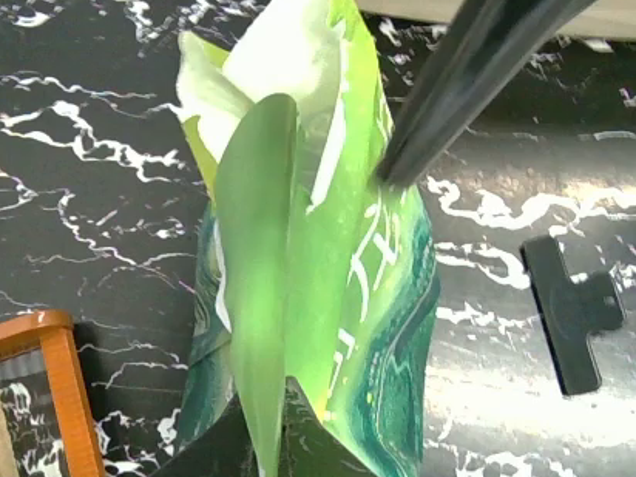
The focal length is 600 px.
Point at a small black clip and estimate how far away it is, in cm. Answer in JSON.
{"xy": [571, 324], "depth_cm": 36.8}
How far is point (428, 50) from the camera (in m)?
0.426
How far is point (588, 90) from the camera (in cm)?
40.6
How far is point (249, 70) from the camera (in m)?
0.180
